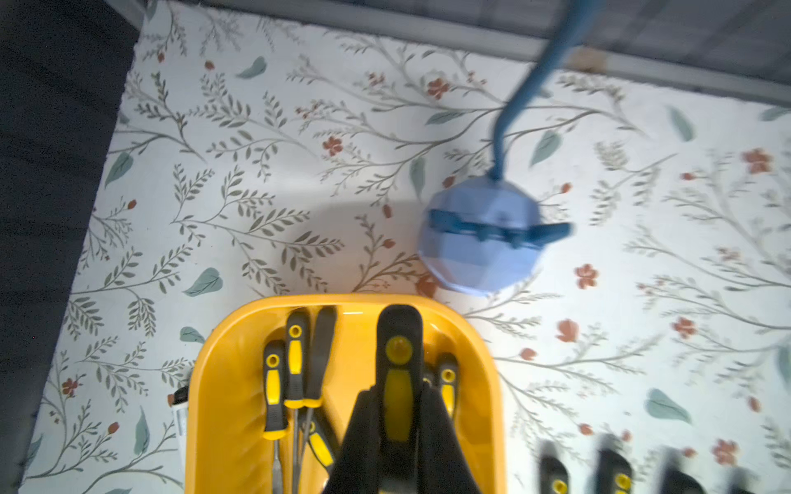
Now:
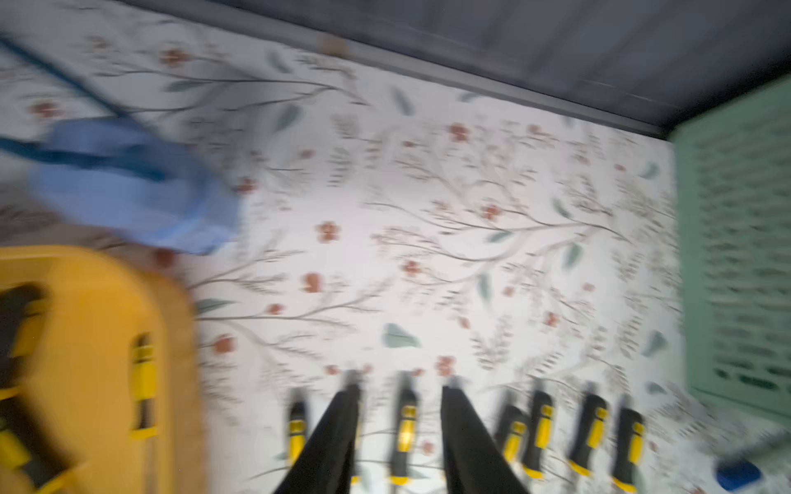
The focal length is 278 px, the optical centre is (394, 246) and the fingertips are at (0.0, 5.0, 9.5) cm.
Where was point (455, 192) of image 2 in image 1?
[749, 238]
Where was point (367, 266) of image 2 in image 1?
[630, 320]
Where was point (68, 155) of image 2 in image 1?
[484, 227]
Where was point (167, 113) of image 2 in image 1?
[430, 146]
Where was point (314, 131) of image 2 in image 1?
[574, 161]
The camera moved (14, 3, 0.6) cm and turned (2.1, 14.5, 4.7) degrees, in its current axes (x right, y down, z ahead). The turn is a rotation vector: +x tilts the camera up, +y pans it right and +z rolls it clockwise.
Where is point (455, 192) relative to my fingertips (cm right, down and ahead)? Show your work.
Match in image 1: (749, 238)
Lens distortion: small
Corrected for the turn = (749, 238) rotated by (-2.1, -14.5, -4.7) degrees = (606, 229)
Parallax in x = 606 − 455 = 151 px
Pixels from centre = 606 − 394 = 212 px
Depth = (focal length × move right − pixels from centre × move ahead) ÷ parallax = (278 × 14 − 212 × 0.6) ÷ 151 = (3892 − 127.2) ÷ 151 = 3764.8 ÷ 151 = 24.9 cm
Right of the camera ≈ 5.4 cm
Down from the camera ≈ -4.6 cm
From the fingertips = (right, down, depth) − fingertips = (5.4, -4.6, 24.9) − (0.0, 5.0, 9.5) = (5.4, -9.6, 15.4) cm
Would the fingertips close on that exact spot? no
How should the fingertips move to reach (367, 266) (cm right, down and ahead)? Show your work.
Match in image 1: (630, 320)
Lens distortion: small
Corrected for the turn = (630, 320) rotated by (-2.1, -14.5, -4.7) degrees = (534, 304)
Parallax in x = 534 − 367 = 167 px
Pixels from centre = 534 − 394 = 140 px
Depth = (focal length × move right − pixels from centre × move ahead) ÷ parallax = (278 × 14 − 140 × 0.6) ÷ 167 = (3892 − 84) ÷ 167 = 3808 ÷ 167 = 22.8 cm
Right of the camera = (x − centre x) × depth ÷ focal length = (367 − 394) × 22.8 ÷ 278 = -2.2 cm
Down from the camera = (y − centre y) × depth ÷ focal length = (266 − 246) × 22.8 ÷ 278 = 1.6 cm
From the fingertips = (right, down, depth) − fingertips = (-2.2, 1.6, 22.8) − (0.0, 5.0, 9.5) = (-2.2, -3.4, 13.3) cm
Would the fingertips close on that exact spot? no
